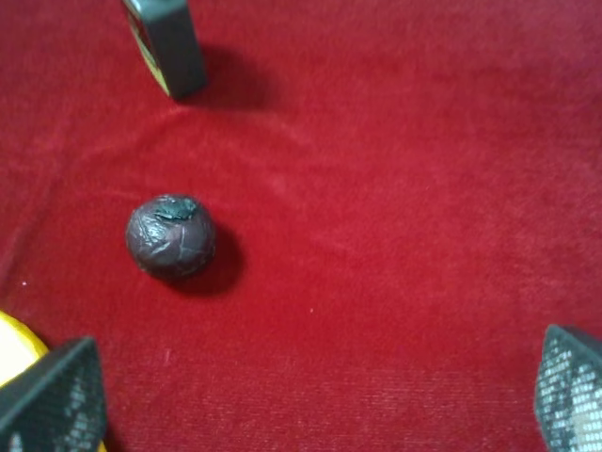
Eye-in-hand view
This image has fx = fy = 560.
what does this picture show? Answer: a dark round object on a red cloth, seen between two gripper fingers, with a boxy item and something yellow partly in view on the left.
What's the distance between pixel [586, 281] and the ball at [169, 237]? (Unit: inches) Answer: 11.4 inches.
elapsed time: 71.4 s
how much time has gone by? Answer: 71.4 s
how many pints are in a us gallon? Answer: 8 pints
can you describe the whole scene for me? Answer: a small dark round object with a wrinkled, shiny surface sits on a red velvety cloth. part of a dark boxy item is at the top left, and something yellow with a pale middle is cut off at the lower left. two dark textured gripper fingers poke in at the bottom corners.
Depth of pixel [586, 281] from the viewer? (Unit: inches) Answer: 15.9 inches.
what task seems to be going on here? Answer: probably picking up an object from the cloth
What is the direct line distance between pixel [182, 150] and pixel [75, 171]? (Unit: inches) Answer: 3.3 inches.
